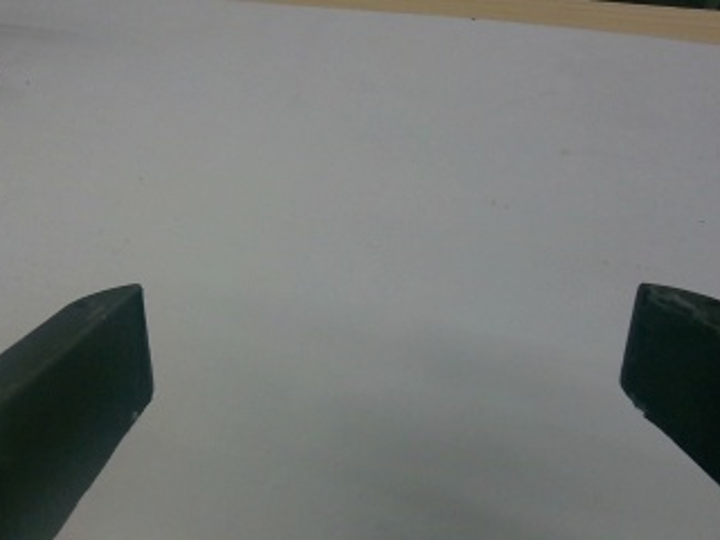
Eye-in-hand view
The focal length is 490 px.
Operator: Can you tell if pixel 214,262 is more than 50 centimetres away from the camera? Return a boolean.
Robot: false
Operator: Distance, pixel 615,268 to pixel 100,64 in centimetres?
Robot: 32.4
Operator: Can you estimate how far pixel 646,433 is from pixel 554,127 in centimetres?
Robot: 15.7
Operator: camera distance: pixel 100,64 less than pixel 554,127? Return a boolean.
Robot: false
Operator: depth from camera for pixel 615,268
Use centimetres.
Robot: 19.7
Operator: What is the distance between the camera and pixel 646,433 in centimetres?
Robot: 15.7
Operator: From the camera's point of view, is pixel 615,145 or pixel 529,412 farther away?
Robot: pixel 615,145
